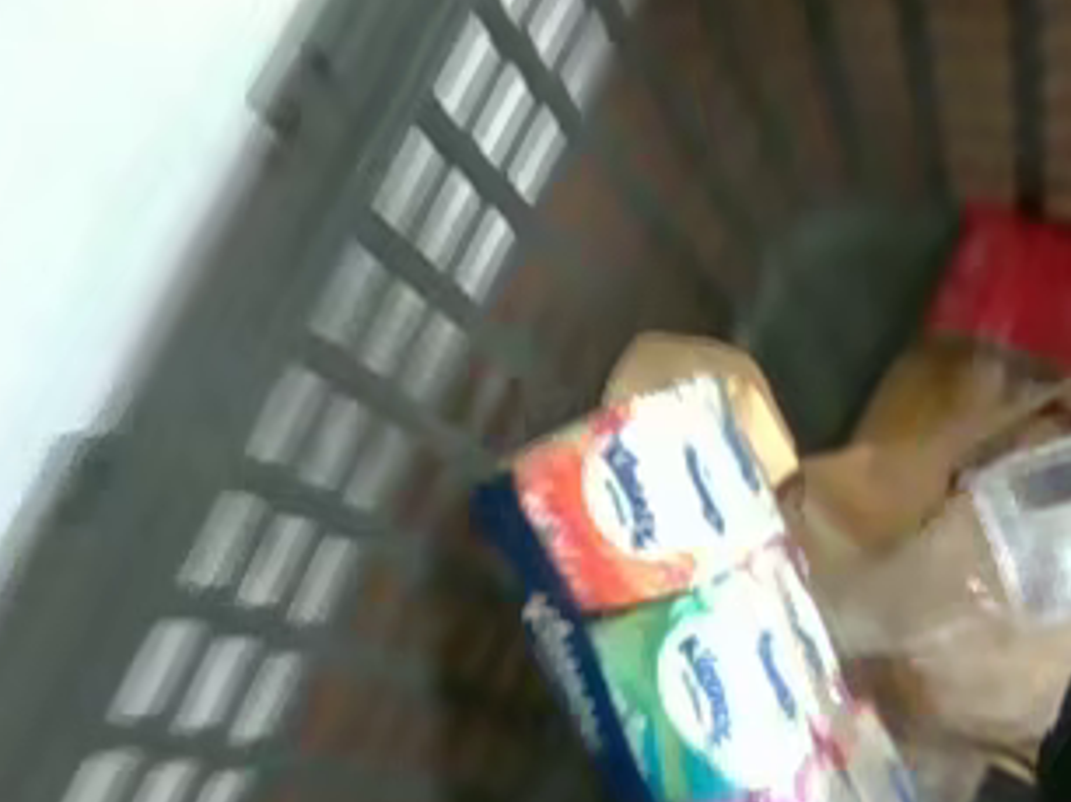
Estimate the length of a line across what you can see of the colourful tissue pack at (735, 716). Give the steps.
Physical size ≈ 7.4 cm
Endpoints: (606, 781), (838, 666)
Size in pixels = √((838 - 606)² + (781 - 666)²) = 259 px
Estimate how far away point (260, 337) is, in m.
0.29
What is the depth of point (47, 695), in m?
0.27
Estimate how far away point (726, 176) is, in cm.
44.4
